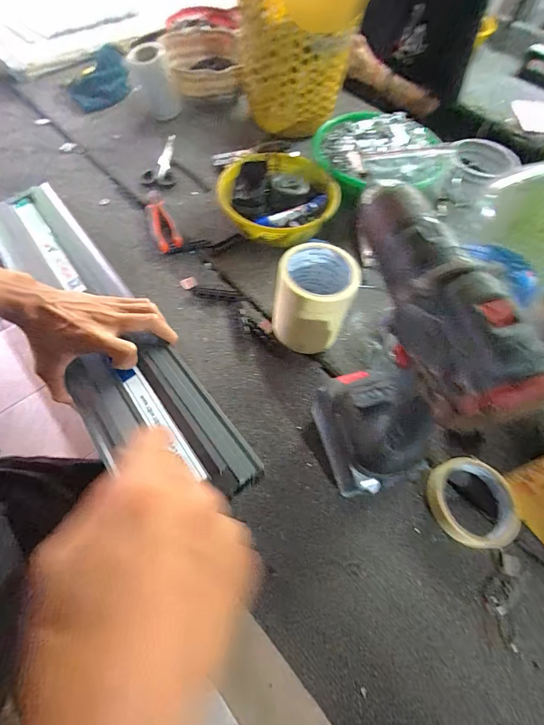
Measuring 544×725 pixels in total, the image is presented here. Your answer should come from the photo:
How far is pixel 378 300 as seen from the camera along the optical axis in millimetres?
539

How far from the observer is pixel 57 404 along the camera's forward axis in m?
1.62

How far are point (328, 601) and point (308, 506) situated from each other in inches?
3.63

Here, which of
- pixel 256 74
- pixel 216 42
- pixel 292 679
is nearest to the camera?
pixel 256 74

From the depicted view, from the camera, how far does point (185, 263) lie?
564mm

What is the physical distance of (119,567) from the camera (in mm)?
127

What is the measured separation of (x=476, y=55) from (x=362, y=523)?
157.9 centimetres

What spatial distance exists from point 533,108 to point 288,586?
4.691 feet

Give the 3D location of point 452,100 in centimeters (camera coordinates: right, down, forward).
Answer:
(53.8, -77.9, 101.8)

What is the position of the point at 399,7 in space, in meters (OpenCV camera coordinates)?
(0.276, -0.773, 0.745)

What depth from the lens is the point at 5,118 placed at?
71.0 cm

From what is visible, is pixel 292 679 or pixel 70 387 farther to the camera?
pixel 292 679

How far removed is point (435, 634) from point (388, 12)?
1.11 m

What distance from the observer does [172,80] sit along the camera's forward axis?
732mm

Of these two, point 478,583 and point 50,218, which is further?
point 50,218

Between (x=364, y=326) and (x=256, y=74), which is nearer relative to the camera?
(x=364, y=326)

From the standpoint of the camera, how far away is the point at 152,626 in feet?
0.40

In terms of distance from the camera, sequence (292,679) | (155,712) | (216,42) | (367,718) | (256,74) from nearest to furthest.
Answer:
(155,712), (367,718), (256,74), (216,42), (292,679)

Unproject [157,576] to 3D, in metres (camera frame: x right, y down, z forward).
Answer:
(-0.043, 0.081, 0.130)

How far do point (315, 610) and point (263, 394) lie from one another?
0.803 ft

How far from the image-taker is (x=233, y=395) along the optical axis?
0.46m

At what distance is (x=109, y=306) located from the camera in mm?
373

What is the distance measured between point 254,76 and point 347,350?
60.4 cm
